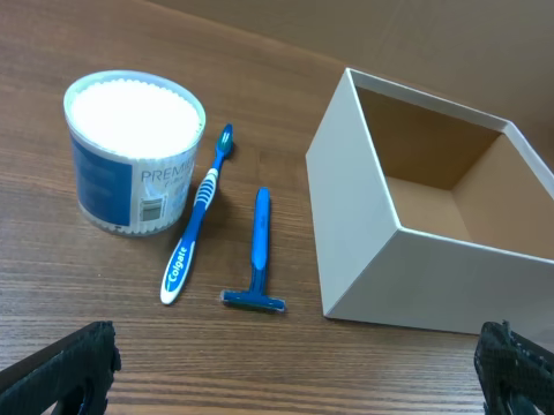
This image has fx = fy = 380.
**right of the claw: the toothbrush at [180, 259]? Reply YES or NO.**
NO.

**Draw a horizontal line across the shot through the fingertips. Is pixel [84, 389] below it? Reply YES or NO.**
YES.

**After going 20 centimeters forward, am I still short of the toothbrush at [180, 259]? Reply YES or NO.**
NO.

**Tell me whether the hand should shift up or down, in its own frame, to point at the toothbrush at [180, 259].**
Down.

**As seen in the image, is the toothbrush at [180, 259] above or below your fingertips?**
Above.

